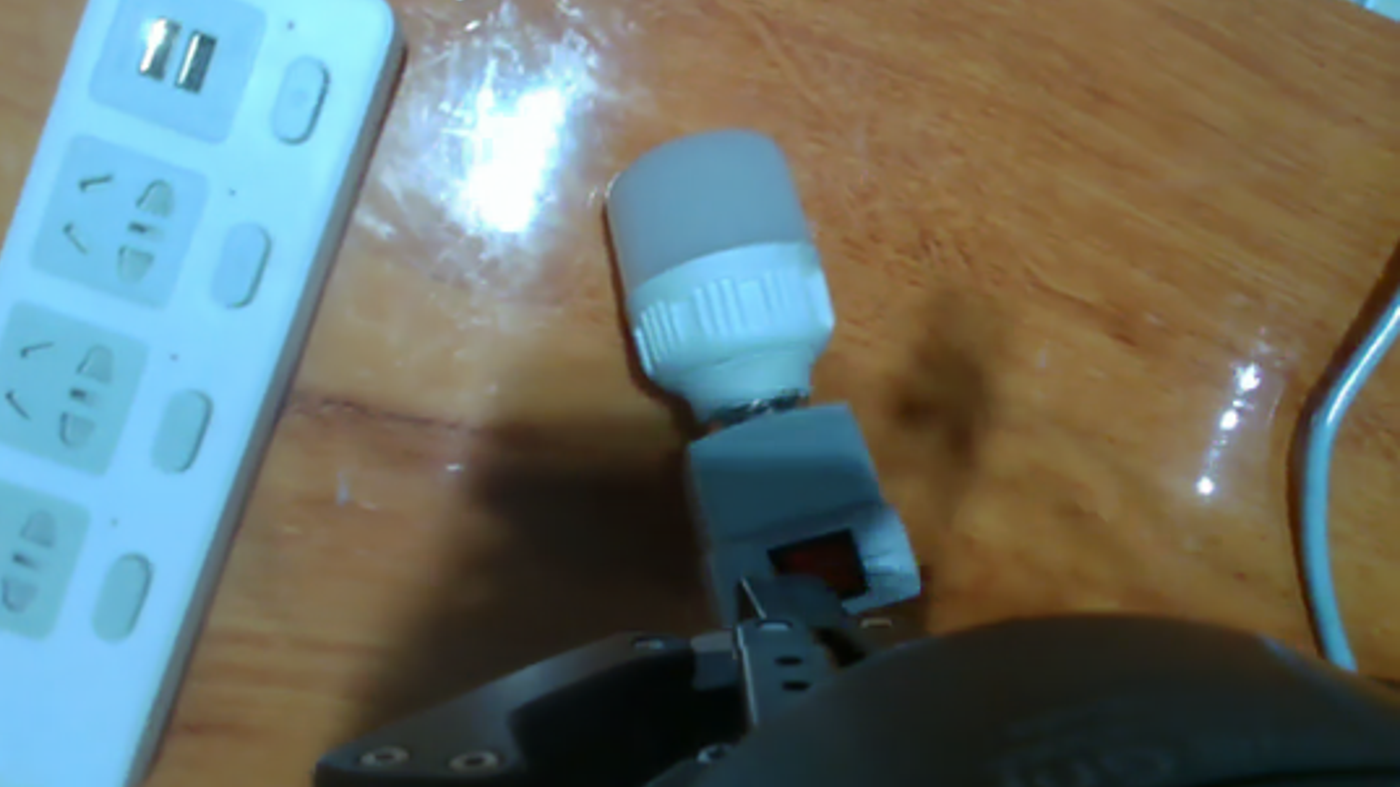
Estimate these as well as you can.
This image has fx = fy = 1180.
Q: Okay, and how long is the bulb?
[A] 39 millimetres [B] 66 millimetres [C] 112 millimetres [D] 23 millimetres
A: B
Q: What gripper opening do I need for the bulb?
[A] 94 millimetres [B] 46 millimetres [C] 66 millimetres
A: B
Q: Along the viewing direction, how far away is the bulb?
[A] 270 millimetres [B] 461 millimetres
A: A
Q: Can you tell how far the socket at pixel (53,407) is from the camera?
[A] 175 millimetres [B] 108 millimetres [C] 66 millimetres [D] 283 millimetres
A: D
